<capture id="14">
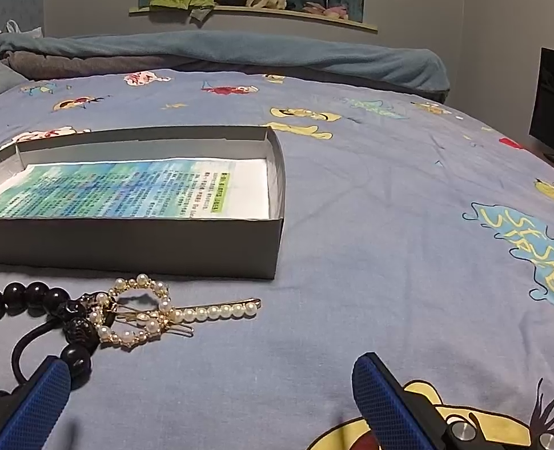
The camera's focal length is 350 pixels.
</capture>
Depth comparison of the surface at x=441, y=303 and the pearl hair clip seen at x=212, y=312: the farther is the surface at x=441, y=303.
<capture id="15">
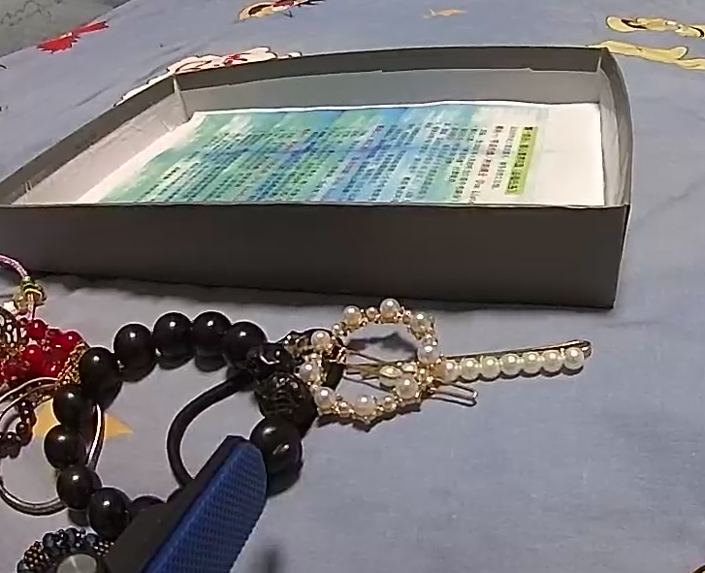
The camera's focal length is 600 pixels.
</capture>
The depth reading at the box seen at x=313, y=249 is 19.3 cm.
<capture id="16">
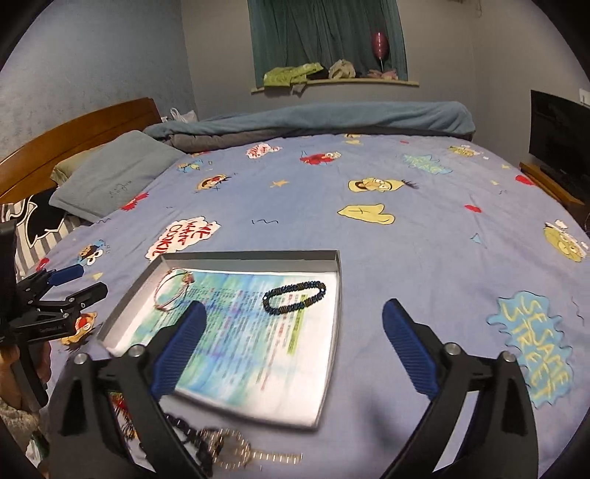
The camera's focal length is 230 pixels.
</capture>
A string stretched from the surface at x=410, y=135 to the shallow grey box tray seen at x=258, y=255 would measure 96.7 cm.
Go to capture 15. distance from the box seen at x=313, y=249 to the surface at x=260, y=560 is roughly 9.8 cm
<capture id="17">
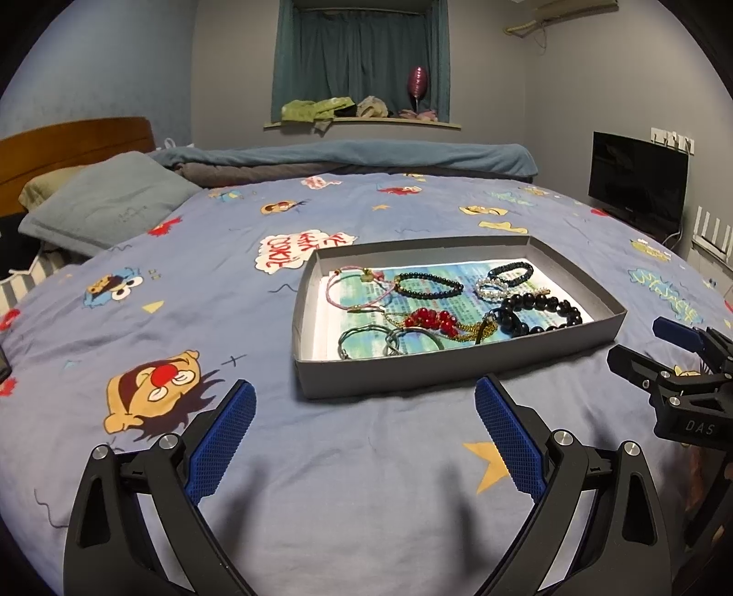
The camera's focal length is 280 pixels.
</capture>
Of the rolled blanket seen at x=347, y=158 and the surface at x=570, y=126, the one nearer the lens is the rolled blanket seen at x=347, y=158.
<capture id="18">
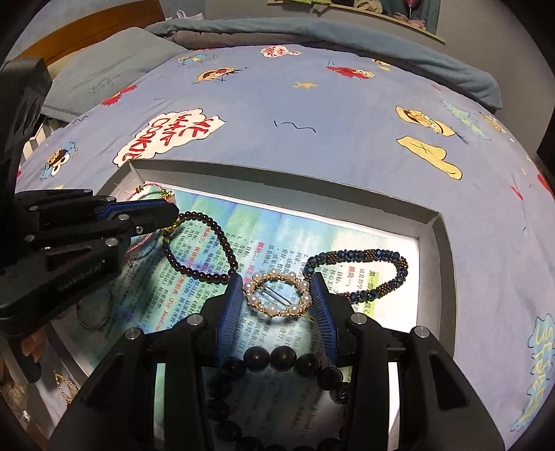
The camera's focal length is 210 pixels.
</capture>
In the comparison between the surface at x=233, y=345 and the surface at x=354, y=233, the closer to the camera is the surface at x=233, y=345.
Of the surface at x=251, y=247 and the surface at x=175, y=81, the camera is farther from the surface at x=175, y=81.
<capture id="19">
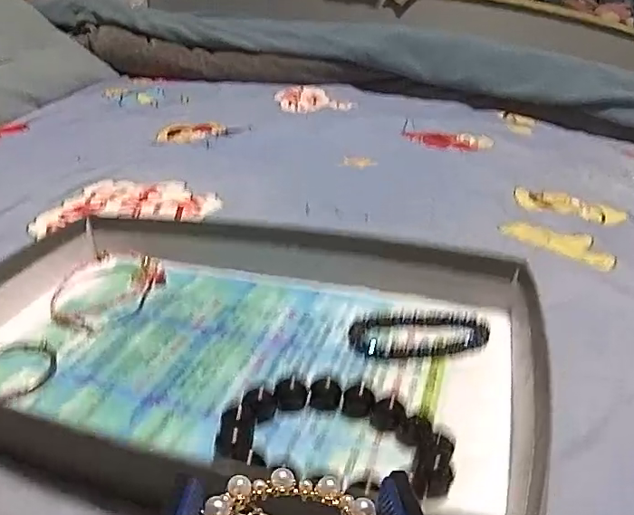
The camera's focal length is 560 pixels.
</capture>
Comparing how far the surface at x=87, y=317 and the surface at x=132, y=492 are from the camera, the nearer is the surface at x=132, y=492.
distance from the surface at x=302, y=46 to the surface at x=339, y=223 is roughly 84.7 cm
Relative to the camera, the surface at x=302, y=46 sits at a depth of 116.4 cm.
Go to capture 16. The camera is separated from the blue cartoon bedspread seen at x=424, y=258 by 26.9 cm.
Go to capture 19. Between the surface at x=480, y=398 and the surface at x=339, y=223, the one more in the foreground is the surface at x=480, y=398.
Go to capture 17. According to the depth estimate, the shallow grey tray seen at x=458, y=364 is 17.5 cm from the camera.
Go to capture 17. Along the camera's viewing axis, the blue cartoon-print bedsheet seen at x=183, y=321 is 25.4 cm out.
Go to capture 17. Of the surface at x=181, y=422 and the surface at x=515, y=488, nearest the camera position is the surface at x=515, y=488.
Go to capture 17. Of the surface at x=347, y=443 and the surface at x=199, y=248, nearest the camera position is the surface at x=347, y=443.
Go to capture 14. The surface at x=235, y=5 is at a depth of 200.5 cm.
